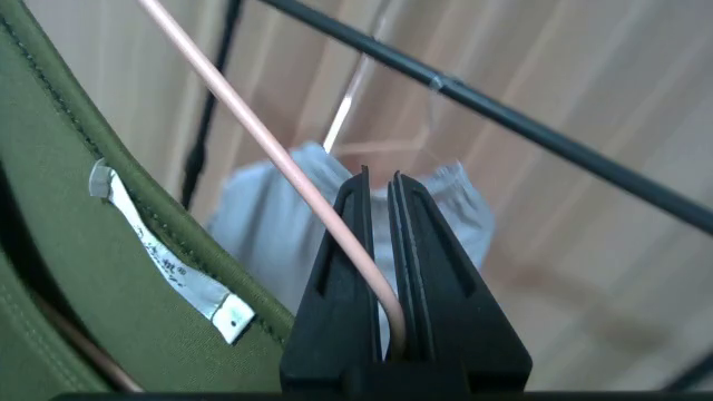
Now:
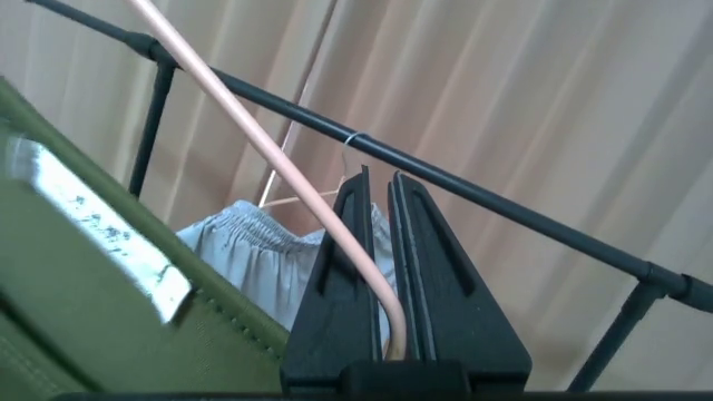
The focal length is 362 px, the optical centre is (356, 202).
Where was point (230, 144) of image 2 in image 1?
[297, 81]
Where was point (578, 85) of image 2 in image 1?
out of view
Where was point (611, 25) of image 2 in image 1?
out of view
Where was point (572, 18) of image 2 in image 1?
out of view
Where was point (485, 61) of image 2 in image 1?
out of view
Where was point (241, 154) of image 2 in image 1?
[308, 92]
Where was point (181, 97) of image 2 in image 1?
[246, 29]
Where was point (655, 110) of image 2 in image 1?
out of view
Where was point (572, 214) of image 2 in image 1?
[695, 173]
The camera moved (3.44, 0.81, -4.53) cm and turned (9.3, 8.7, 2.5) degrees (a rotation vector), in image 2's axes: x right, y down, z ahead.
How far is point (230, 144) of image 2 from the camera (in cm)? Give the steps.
Same point in image 1: (297, 81)
Lens distortion: small
Without the rotation = (297, 81) rotated by (-9.3, -8.7, -2.5) degrees = (238, 144)
Shift in x = 238 - 230 = 8 px, too small to triangulate
Estimated depth ≈ 80.6 cm
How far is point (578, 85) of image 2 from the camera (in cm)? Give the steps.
Same point in image 1: out of view, so can't triangulate
Estimated depth ≈ 65.0 cm
